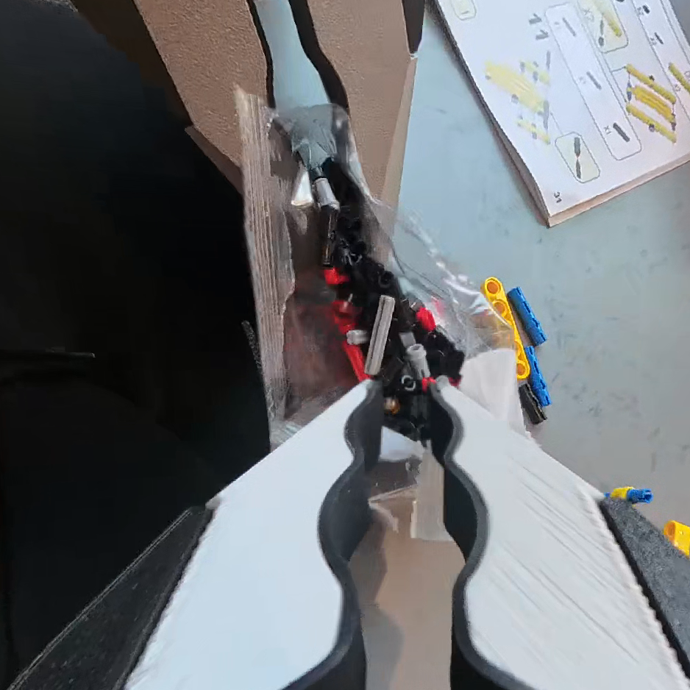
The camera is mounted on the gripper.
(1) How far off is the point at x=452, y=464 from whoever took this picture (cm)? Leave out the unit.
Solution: 10
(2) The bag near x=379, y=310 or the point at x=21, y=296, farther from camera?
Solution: point at x=21, y=296
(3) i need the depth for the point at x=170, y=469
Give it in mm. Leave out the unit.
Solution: 298
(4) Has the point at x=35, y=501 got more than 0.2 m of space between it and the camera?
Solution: yes
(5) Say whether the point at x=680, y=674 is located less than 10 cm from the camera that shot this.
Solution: yes
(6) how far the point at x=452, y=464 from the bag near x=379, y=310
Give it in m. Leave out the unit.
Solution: 0.06
